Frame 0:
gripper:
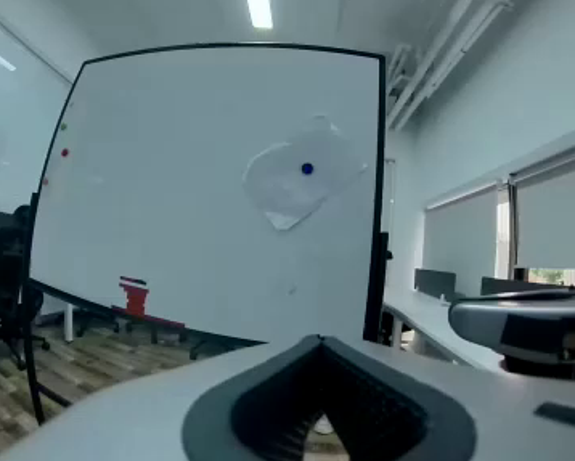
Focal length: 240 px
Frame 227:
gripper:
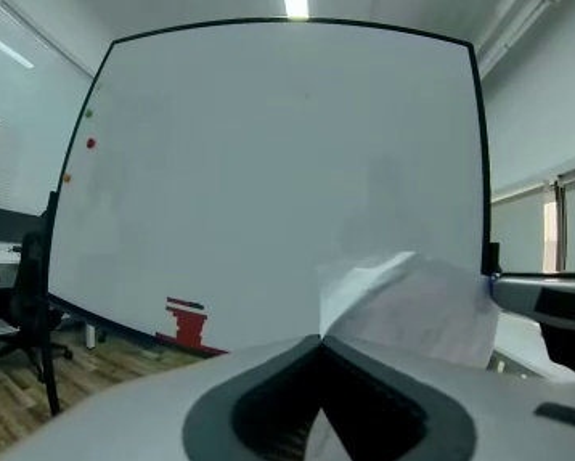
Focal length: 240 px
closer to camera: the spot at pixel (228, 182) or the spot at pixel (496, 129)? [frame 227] The spot at pixel (228, 182).
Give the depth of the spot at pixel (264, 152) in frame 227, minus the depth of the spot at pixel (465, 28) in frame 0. -698 millimetres.
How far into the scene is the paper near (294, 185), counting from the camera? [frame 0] Around 605 millimetres.
